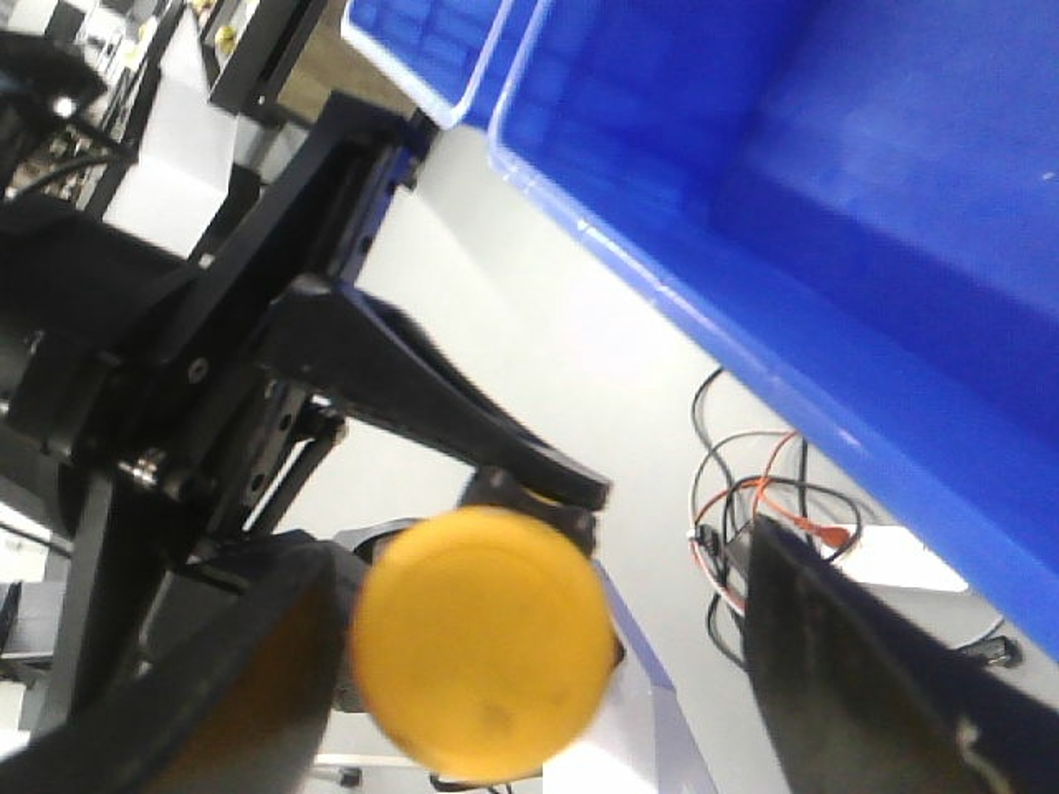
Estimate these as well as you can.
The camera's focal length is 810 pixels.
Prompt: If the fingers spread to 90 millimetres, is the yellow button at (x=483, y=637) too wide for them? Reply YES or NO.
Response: NO

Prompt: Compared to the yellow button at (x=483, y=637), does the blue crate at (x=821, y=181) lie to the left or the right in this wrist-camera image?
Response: Right

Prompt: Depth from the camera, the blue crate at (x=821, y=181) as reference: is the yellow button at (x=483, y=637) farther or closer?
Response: Closer

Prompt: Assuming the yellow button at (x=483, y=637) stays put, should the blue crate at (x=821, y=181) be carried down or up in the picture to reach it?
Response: Down

